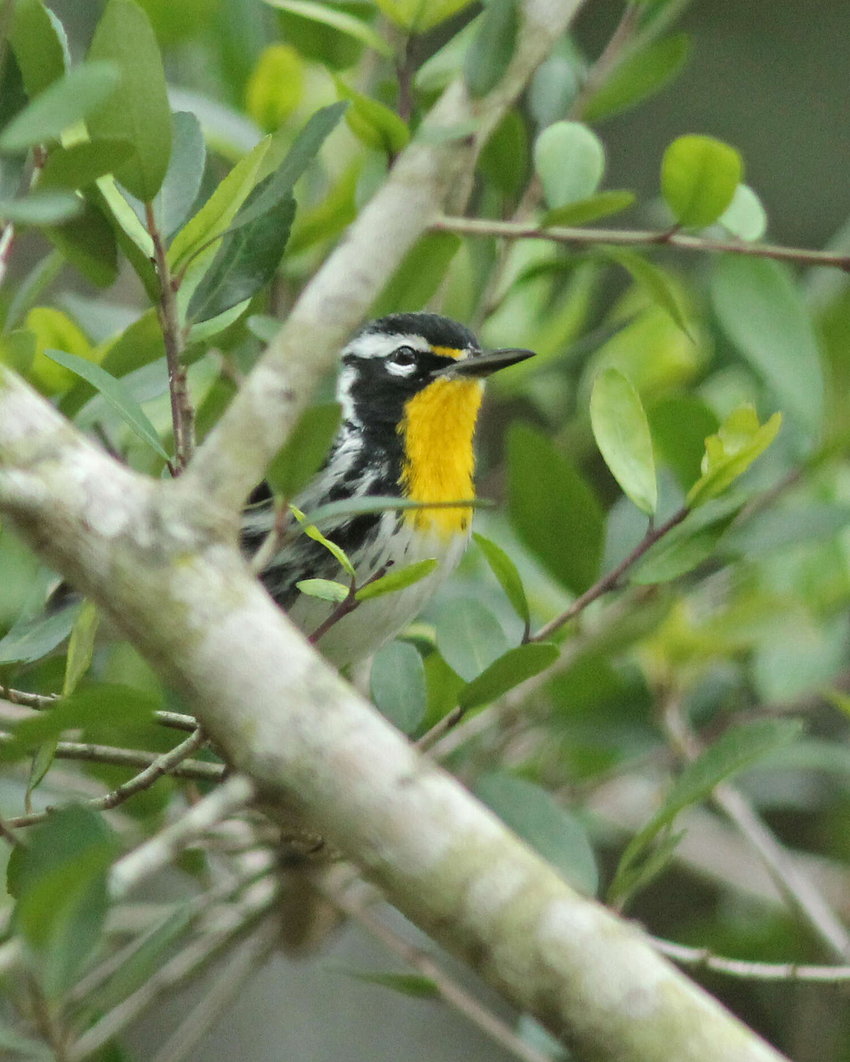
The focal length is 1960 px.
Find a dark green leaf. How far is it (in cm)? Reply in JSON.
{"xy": [64, 893], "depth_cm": 29.3}
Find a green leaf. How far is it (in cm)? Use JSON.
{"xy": [711, 776], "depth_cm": 36.4}
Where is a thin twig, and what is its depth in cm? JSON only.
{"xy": [172, 349], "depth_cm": 34.4}
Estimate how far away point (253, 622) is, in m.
0.296
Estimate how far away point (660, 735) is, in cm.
49.9
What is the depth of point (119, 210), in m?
0.357
